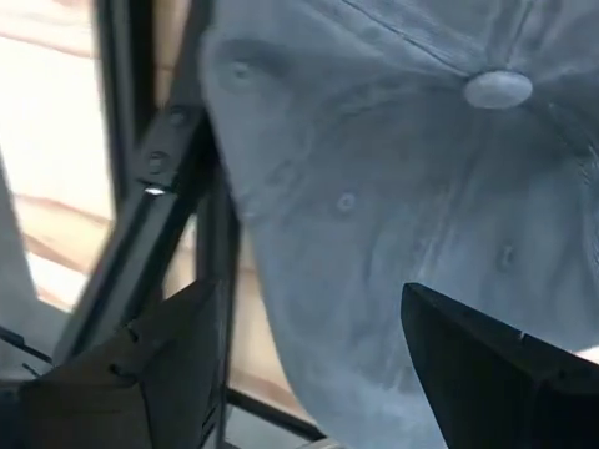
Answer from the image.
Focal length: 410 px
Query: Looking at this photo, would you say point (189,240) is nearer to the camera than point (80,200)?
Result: yes
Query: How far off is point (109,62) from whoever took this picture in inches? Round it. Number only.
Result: 9
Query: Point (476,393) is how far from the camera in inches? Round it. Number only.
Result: 3
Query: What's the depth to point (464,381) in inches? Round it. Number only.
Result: 3
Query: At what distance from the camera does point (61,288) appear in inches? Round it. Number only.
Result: 14
